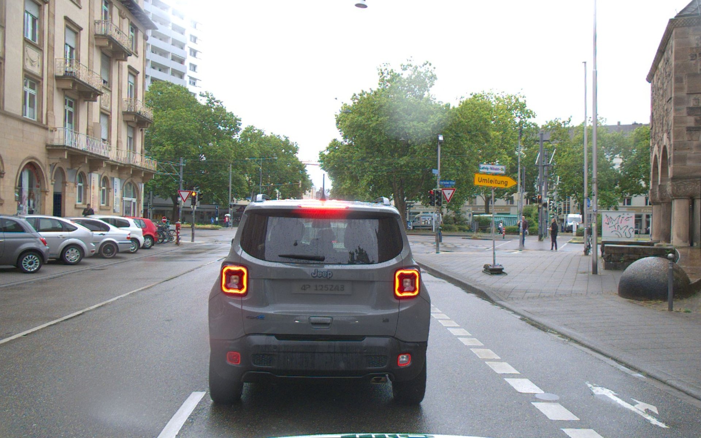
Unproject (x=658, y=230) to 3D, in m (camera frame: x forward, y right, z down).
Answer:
(22.05, 11.29, 0.55)

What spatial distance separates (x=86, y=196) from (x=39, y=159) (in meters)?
6.13

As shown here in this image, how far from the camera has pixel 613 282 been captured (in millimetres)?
13531

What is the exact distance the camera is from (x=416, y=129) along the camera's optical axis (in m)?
70.4

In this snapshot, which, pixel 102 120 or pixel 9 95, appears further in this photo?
pixel 102 120

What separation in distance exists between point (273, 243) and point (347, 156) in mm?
69627

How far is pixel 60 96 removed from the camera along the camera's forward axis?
31295 millimetres

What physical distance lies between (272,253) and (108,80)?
126 feet

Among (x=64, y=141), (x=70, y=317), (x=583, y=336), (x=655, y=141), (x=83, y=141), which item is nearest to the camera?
(x=583, y=336)

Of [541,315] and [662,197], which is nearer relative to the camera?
[541,315]

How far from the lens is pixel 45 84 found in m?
29.7

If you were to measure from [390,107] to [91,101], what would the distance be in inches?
1728

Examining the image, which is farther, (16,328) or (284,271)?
(16,328)

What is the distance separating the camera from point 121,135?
40.6 metres

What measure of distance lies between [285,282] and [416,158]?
222 feet

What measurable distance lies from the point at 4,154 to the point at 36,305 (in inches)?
719

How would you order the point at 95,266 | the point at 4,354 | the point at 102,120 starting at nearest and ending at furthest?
the point at 4,354 < the point at 95,266 < the point at 102,120

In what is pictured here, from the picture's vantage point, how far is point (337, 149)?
77.2 m

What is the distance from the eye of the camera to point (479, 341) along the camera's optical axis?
776 centimetres

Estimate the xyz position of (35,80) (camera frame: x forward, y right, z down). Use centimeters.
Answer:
(2857, -1555, -622)

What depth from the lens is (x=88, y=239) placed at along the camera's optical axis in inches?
765

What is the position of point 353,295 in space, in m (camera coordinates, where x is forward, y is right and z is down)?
(4.37, -0.02, 0.56)

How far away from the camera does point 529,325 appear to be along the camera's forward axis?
9.14 m
